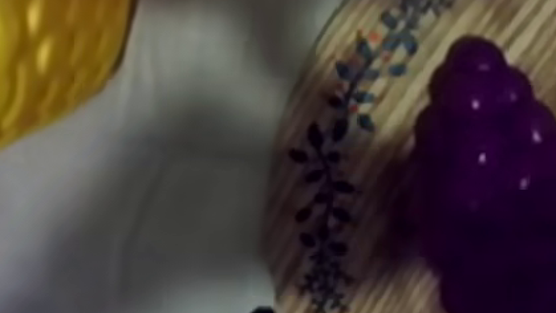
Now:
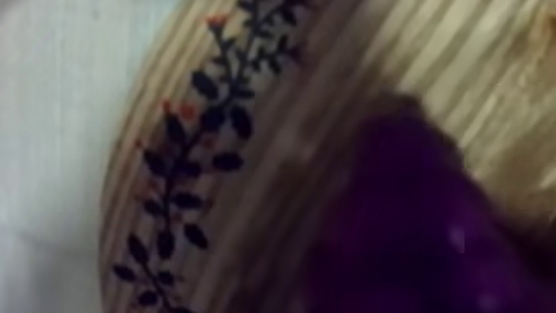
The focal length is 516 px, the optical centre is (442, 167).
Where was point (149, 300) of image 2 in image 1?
[314, 178]
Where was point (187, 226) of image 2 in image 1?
[360, 115]
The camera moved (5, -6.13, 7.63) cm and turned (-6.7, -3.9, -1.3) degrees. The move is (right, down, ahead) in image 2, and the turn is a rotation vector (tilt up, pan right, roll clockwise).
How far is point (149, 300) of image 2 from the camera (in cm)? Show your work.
Same point in image 1: (314, 178)
Lens distortion: too large to triangulate
Depth by eye ≈ 13.6 cm
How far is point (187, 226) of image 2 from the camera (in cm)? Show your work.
Same point in image 1: (360, 115)
Lens distortion: too large to triangulate
Depth by eye ≈ 12.9 cm
